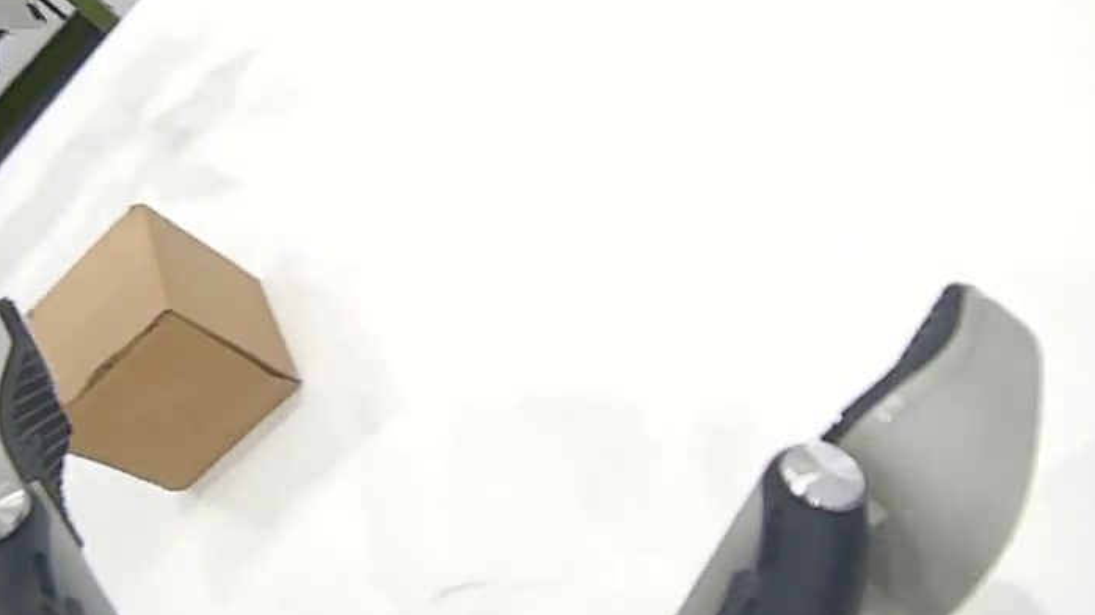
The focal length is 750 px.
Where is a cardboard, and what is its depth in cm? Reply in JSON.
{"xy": [165, 350], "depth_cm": 30.2}
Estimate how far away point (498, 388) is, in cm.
28.5
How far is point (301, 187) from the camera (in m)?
0.421
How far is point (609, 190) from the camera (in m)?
0.301
